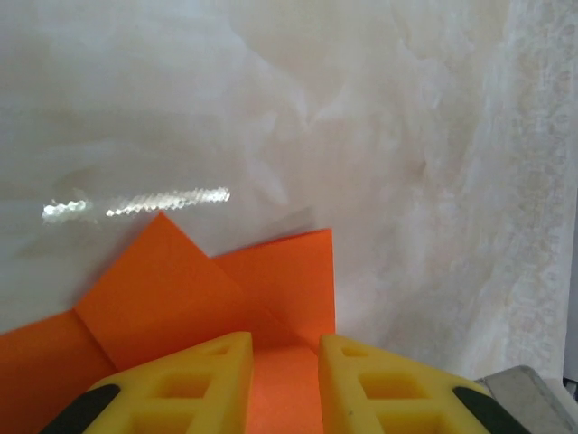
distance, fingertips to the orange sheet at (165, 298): 3.5 centimeters
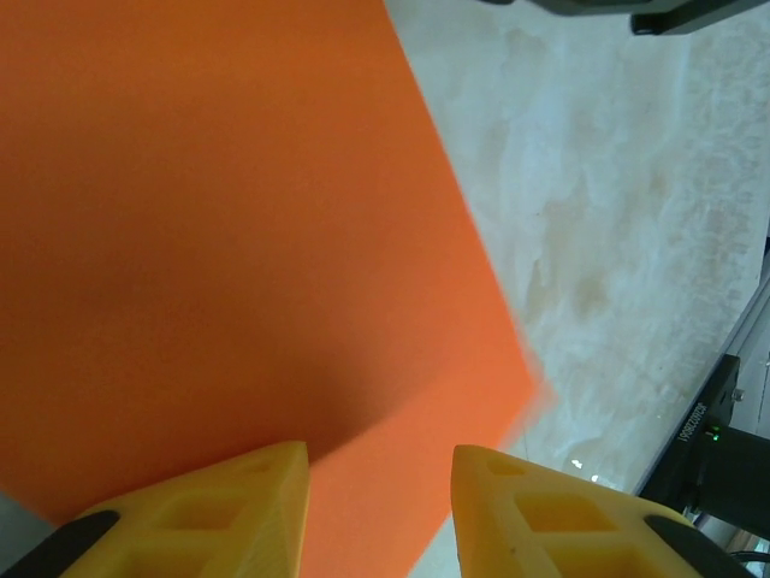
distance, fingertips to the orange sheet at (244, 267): 4.7 centimeters
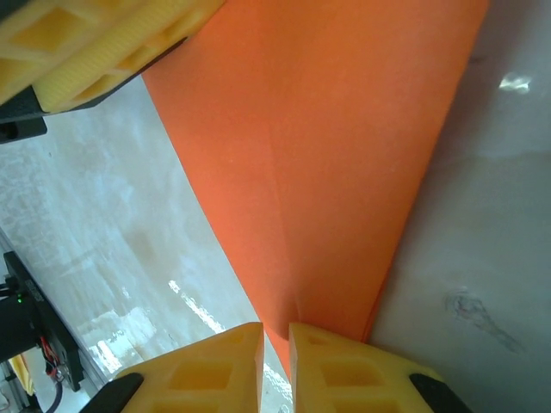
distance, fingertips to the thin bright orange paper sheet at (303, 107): 6.1 centimeters
